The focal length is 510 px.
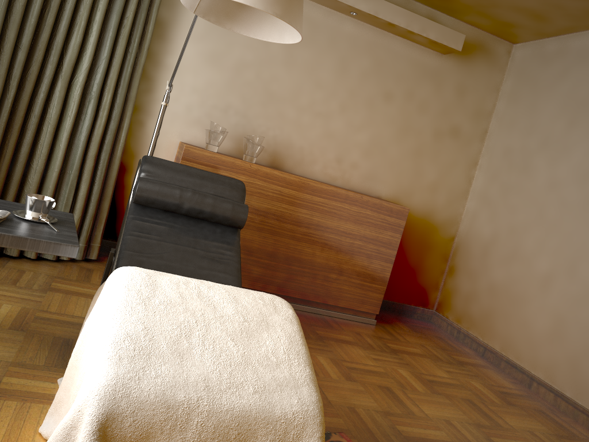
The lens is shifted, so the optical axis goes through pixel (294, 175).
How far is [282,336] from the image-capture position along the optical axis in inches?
60.1

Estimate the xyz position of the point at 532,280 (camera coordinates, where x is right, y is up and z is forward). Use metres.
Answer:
(1.64, -0.73, 3.50)

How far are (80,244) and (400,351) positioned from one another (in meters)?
2.13

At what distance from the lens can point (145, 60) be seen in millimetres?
3265

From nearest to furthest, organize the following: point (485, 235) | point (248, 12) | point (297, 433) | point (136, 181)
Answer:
1. point (297, 433)
2. point (248, 12)
3. point (136, 181)
4. point (485, 235)

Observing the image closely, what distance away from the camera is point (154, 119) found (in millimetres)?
3536

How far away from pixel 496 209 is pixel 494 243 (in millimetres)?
274

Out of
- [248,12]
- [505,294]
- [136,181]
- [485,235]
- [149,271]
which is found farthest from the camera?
[485,235]

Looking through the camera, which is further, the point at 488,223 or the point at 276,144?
the point at 488,223

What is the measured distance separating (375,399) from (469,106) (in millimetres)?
2698

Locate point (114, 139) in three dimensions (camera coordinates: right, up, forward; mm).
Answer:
(-1133, 224, 3192)

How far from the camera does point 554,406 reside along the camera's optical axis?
309cm

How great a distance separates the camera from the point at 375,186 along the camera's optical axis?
409cm

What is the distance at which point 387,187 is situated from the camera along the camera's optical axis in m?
4.13

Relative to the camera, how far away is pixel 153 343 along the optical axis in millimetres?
1314

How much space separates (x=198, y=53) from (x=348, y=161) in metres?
1.40

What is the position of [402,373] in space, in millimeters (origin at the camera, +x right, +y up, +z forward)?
(618, -1128, 2897)

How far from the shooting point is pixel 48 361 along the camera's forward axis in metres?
1.91

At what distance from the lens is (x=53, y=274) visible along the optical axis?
9.34ft

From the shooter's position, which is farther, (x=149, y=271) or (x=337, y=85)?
(x=337, y=85)

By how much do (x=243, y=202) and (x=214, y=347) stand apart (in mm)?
1369

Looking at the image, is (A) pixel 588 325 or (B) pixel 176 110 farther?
(B) pixel 176 110

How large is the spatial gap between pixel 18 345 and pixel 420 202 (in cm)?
313
